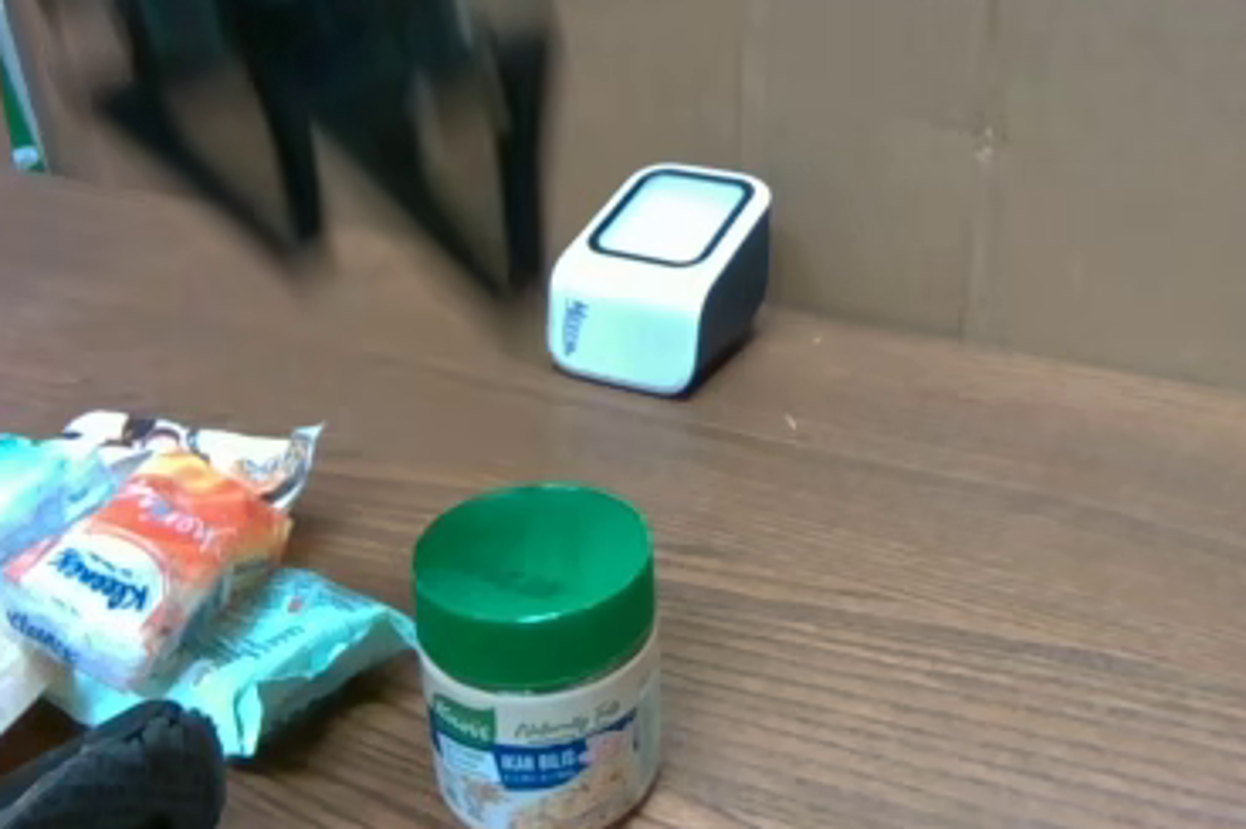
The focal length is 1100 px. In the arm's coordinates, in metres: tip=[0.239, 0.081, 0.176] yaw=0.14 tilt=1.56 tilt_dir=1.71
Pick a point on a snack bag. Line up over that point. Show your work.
Snack bag: at (106, 590)
Where the gripper would land: below the picture
Offset right in the picture ~ -0.196 m
Offset up in the picture ~ 0.188 m
Picture right, in the arm's axes = (cos(yaw), sin(yaw)) = (cos(0.14), sin(0.14)) = (0.990, 0.140)
Picture up, in the arm's axes = (-sin(yaw), cos(yaw)) = (-0.140, 0.990)
Move = offset right * picture right + offset up * picture up = -0.196 * (0.990, 0.140) + 0.188 * (-0.140, 0.990) = (-0.220, 0.159) m
Goal = tip + move = (0.239, 0.081) + (-0.220, 0.159) = (0.019, 0.240) m
Distance to move = sqrt((-0.220)**2 + 0.159**2) = 0.271 m
Already lined up (within 0.02 m)? 0.271 >= 0.02, so no
